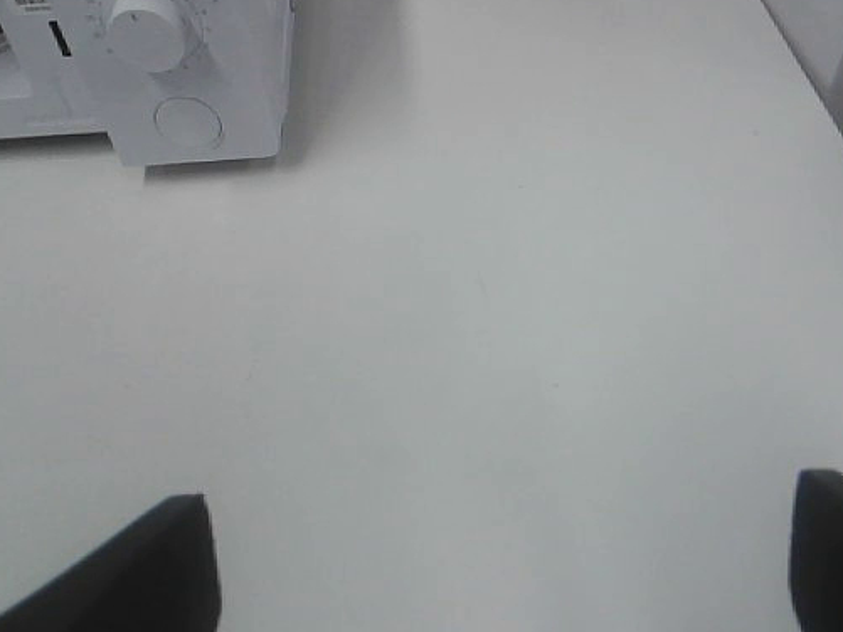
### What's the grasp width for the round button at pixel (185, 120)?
3.6 centimetres

